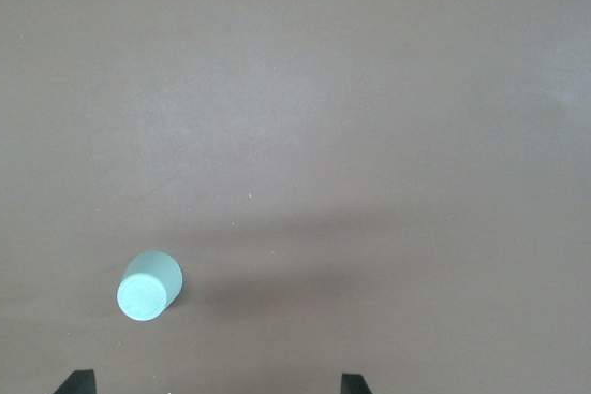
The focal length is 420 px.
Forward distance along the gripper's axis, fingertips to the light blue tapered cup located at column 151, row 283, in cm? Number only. 30.2
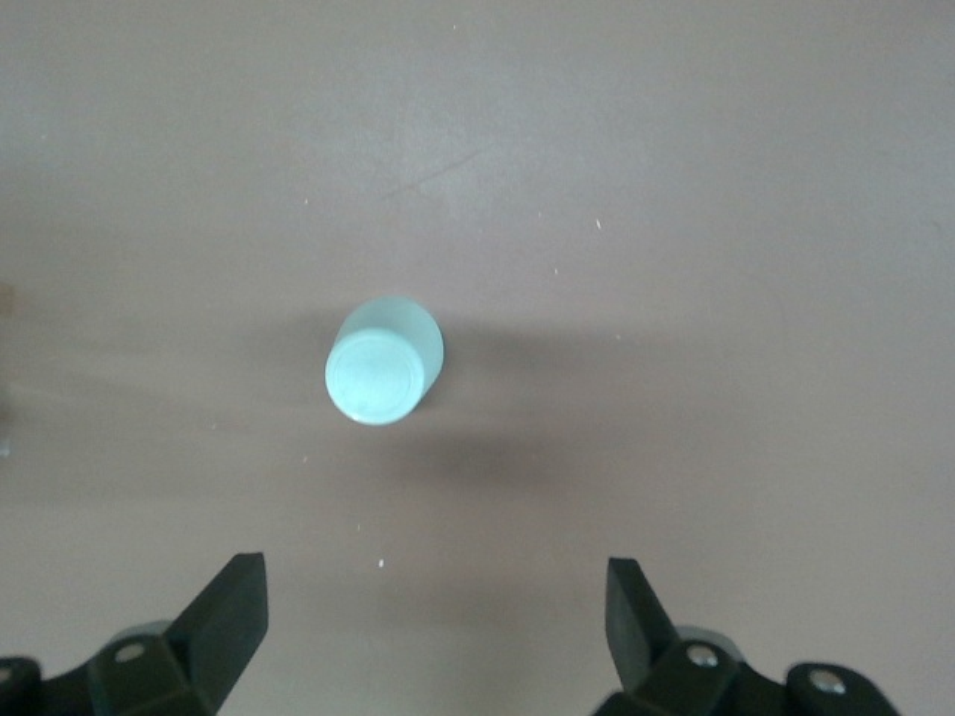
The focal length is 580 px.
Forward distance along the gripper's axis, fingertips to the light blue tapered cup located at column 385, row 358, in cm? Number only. 16.6
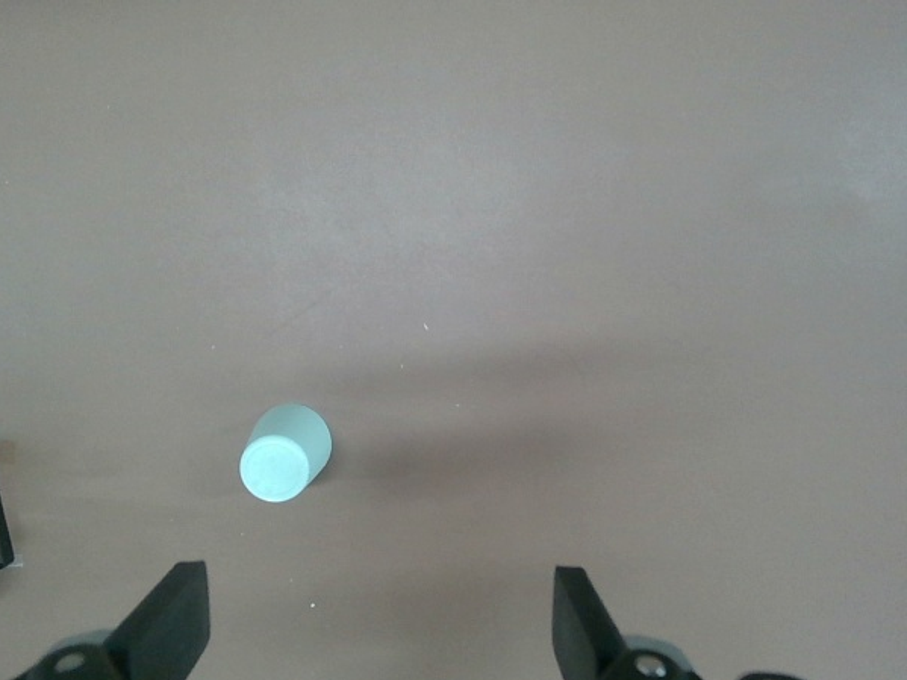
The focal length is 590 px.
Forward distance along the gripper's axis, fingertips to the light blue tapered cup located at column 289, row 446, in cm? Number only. 30.7
